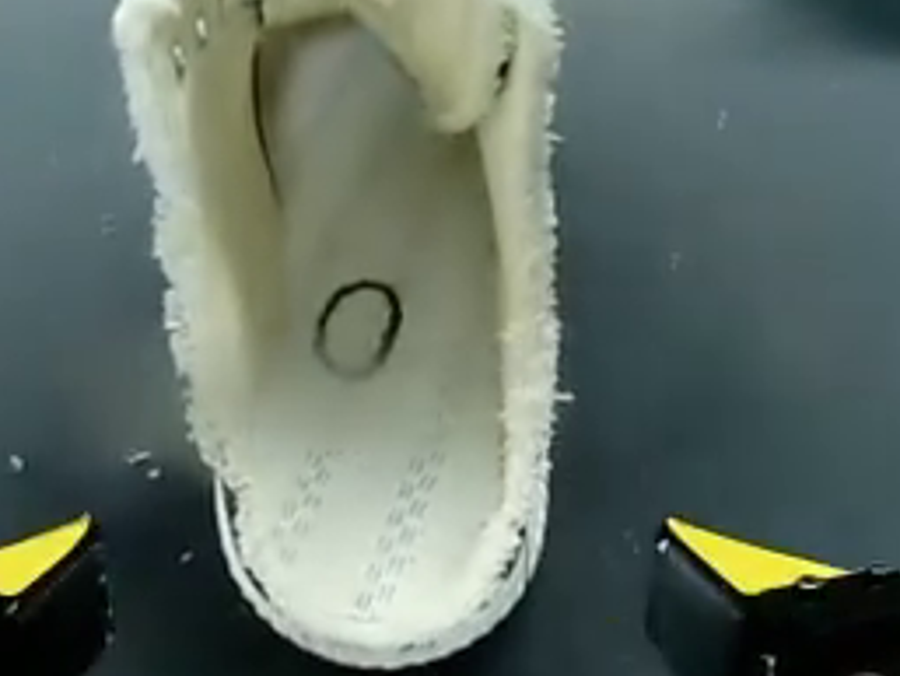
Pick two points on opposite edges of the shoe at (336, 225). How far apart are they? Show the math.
Physical size: about 8.0 cm
Edges: (158, 258), (550, 187)
Size in the image = sqrt((550 - 158)^2 + (258 - 187)^2) = 398 px
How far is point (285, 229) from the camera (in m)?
0.220
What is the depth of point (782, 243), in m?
0.232
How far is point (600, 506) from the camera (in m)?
0.183
